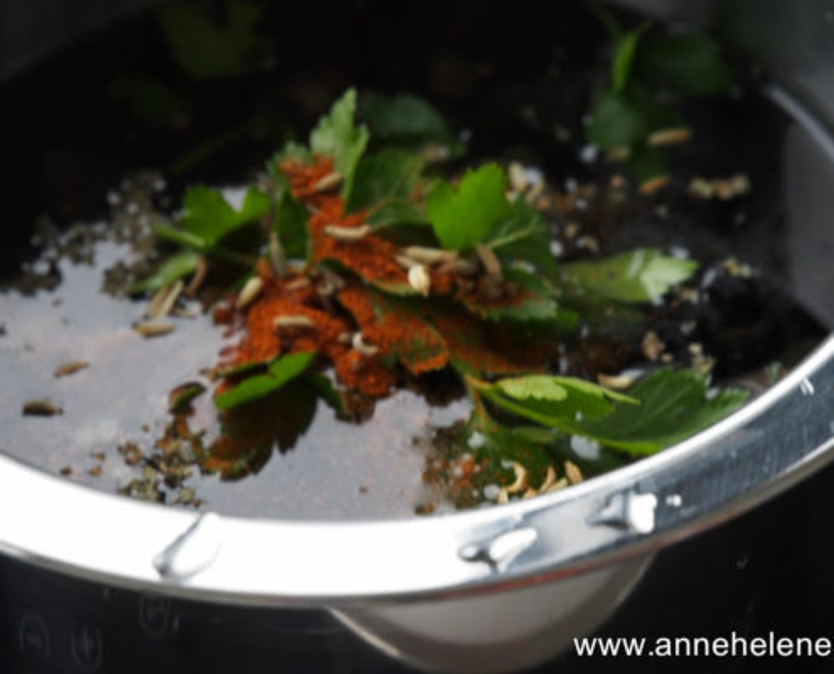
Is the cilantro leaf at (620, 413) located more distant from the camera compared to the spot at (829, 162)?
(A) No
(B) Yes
(A)
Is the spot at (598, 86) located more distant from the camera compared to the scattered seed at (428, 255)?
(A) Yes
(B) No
(A)
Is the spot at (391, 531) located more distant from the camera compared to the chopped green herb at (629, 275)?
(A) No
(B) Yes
(A)
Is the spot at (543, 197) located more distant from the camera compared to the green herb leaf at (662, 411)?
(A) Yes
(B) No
(A)
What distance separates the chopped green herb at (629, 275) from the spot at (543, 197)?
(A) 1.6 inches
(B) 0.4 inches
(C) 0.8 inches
(C)
